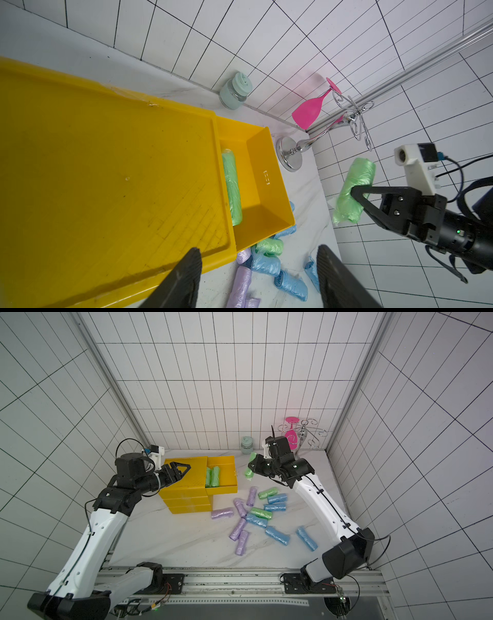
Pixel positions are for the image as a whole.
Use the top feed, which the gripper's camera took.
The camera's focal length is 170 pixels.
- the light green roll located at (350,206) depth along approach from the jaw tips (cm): 15.6
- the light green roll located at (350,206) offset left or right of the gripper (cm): right by 15.7
